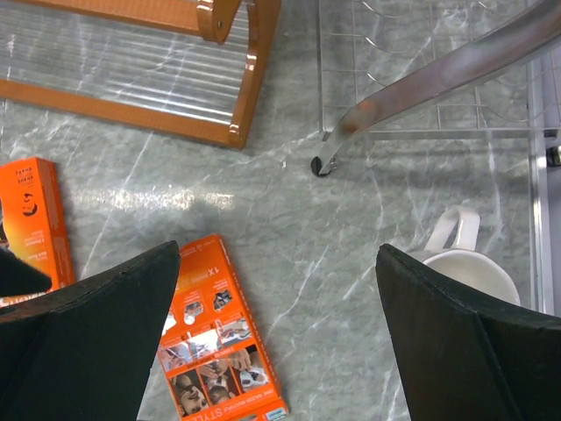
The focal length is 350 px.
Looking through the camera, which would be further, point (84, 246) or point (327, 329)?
point (84, 246)

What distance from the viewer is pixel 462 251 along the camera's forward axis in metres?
0.248

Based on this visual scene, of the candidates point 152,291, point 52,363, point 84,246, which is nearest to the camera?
point 52,363

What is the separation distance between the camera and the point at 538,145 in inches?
14.43

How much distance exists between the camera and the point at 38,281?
26.5cm

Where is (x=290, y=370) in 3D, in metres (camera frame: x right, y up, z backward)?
(0.004, -0.168, -0.356)

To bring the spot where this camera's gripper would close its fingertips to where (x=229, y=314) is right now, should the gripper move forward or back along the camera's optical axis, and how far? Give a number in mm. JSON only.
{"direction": "forward", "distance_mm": 192}

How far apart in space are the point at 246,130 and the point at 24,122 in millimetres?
269

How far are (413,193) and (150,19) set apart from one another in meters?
0.287

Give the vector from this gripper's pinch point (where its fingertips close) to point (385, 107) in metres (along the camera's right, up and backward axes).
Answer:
(0.065, 0.080, -0.061)

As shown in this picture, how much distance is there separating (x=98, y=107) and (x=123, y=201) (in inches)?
4.16

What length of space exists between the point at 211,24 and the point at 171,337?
28.3 cm

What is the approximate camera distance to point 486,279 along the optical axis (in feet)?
0.848

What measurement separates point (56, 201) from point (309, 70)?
0.320 meters

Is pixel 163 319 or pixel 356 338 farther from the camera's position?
pixel 356 338

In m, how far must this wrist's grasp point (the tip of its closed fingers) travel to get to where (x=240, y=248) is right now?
0.229

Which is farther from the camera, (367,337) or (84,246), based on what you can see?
(84,246)

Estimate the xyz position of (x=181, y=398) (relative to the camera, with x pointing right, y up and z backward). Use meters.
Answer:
(-0.104, -0.187, -0.336)

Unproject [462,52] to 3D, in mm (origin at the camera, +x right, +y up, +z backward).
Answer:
(85, 76, -165)

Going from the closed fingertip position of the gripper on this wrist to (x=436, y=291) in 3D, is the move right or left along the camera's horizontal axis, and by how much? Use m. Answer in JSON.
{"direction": "right", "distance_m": 0.045}

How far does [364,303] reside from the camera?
359 millimetres

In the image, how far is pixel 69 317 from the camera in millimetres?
77

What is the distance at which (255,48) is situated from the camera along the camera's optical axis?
0.340m

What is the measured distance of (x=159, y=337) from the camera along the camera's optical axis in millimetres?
130

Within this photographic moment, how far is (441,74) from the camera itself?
0.175m

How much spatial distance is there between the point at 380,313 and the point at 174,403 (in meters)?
0.236

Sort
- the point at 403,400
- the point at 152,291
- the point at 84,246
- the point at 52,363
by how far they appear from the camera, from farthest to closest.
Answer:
the point at 84,246, the point at 403,400, the point at 152,291, the point at 52,363
